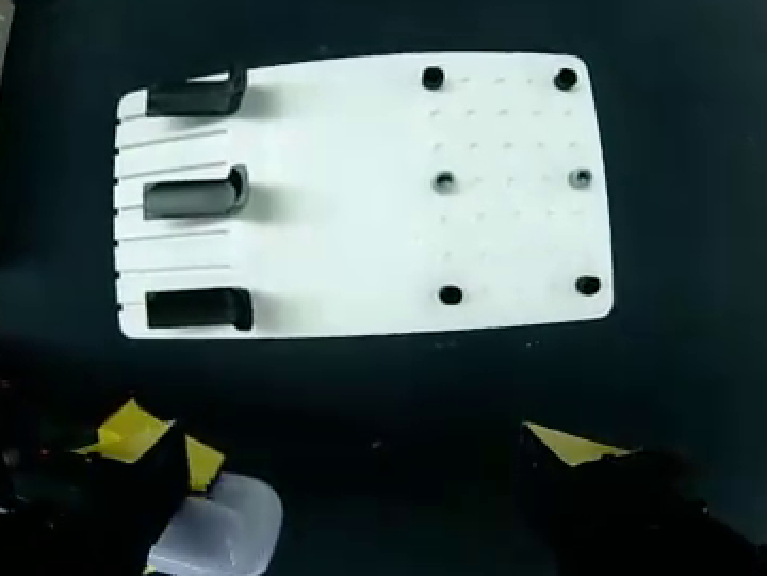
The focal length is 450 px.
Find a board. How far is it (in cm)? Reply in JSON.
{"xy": [344, 137], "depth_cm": 24.3}
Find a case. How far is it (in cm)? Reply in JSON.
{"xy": [220, 530], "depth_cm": 10.4}
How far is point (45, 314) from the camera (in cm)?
27.2
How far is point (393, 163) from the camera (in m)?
0.24
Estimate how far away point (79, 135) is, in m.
0.27
